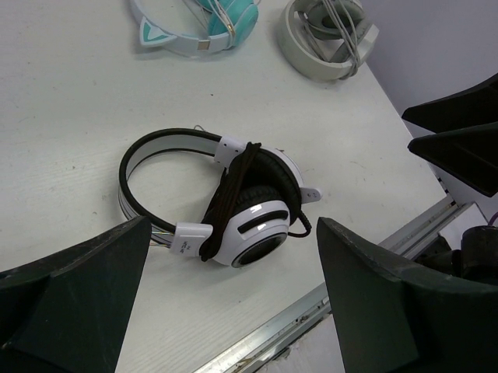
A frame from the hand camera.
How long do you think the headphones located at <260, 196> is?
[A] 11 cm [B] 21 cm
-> [B] 21 cm
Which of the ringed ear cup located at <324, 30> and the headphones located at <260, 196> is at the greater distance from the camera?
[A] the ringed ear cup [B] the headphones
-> [A] the ringed ear cup
